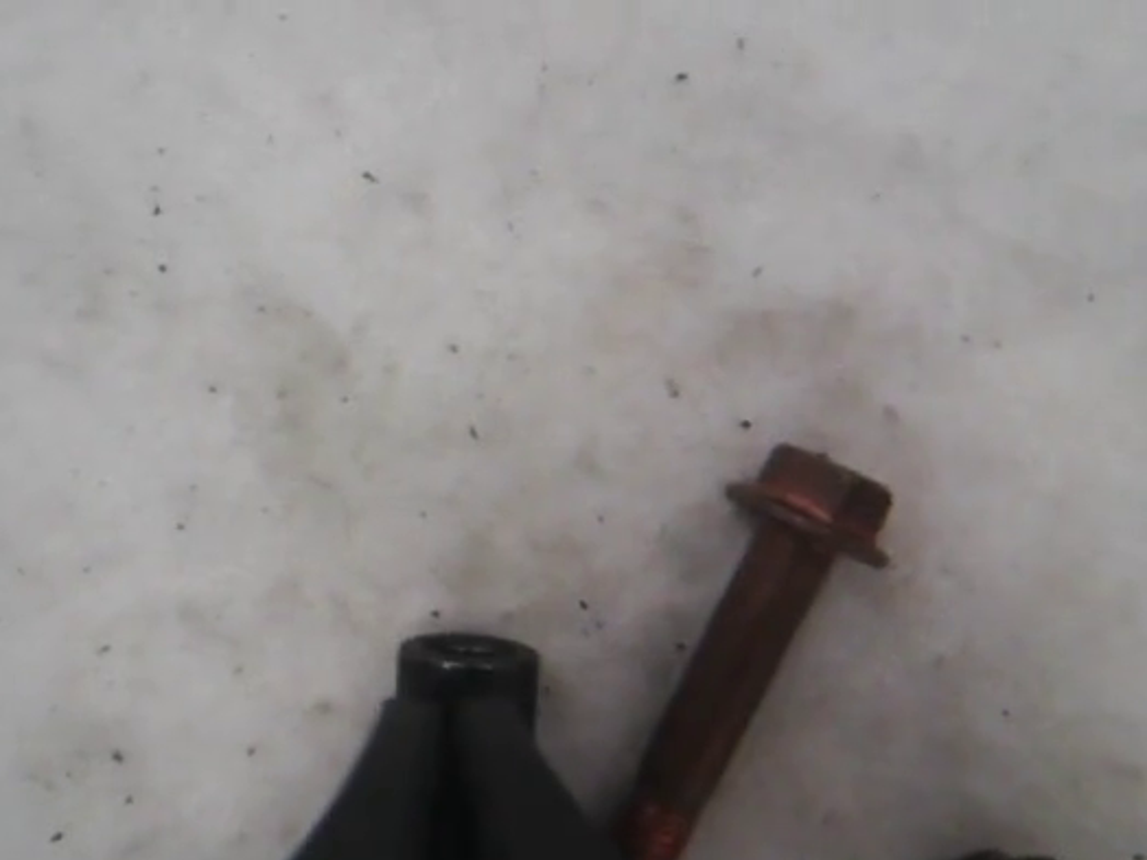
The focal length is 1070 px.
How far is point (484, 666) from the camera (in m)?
0.131
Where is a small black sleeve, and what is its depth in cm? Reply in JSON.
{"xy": [465, 661], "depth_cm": 13.3}
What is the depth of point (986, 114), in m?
0.140
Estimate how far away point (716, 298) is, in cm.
14.2
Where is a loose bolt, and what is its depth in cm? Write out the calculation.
Position in the image: (745, 648)
Opposite edges: (632, 779), (844, 468)
Size in the image = sqrt((844 - 632)^2 + (779 - 468)^2) = 376 px
Real size: about 4.9 cm
Distance = focal length * real size / size in the image = 1070 * 4.9 / 376 = 13.9 cm
